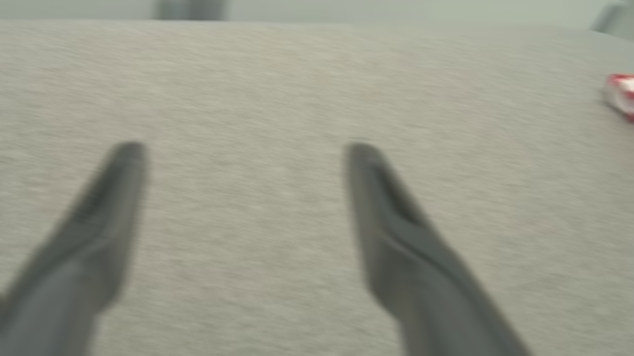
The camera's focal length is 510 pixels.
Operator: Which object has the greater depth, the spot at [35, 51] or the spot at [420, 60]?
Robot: The spot at [420, 60]
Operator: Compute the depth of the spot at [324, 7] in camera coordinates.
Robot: 28.9 inches
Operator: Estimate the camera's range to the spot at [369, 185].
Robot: 4.0 inches
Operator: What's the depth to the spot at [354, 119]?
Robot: 10.9 inches
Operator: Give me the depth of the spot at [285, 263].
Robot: 7.6 inches
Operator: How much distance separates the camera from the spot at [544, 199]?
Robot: 11.3 inches
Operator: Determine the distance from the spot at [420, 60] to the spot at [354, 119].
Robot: 4.5 inches
